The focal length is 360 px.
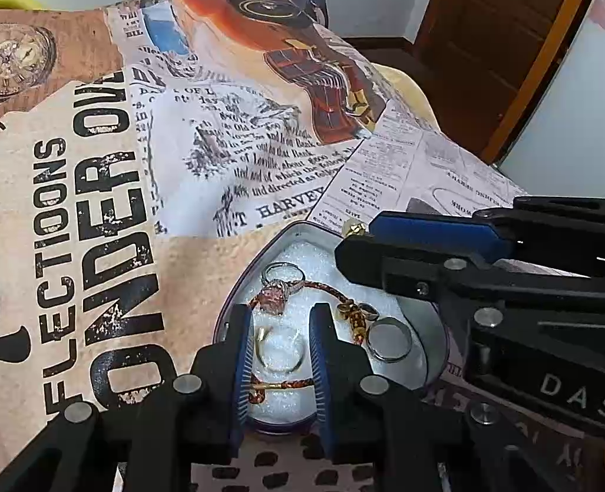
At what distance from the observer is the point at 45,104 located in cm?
20.4

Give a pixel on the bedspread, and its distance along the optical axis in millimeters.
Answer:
[46,211], 171 millimeters

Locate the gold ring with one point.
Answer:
[276,355]

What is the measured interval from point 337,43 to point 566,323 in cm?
53.7

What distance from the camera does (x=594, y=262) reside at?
10.5 centimetres

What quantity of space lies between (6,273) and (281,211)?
0.17 metres

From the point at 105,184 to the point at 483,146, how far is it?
1677 millimetres

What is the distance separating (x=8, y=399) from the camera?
110 mm

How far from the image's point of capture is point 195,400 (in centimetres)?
7.5

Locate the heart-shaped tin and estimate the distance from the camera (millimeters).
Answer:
(430,346), 148 millimeters

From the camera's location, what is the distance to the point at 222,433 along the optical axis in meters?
0.07

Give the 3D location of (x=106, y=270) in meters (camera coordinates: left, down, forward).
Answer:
(0.098, 0.013, 0.162)

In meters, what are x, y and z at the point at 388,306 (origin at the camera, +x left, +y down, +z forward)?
(-0.041, 0.029, 0.166)

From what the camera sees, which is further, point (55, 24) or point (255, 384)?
point (55, 24)

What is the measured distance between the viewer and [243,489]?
123 millimetres

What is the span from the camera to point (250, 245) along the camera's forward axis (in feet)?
0.67

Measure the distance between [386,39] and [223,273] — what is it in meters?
2.12

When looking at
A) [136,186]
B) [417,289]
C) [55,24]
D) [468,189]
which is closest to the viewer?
[417,289]

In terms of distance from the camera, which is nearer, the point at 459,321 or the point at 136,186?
the point at 459,321

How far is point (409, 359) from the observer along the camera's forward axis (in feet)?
0.48
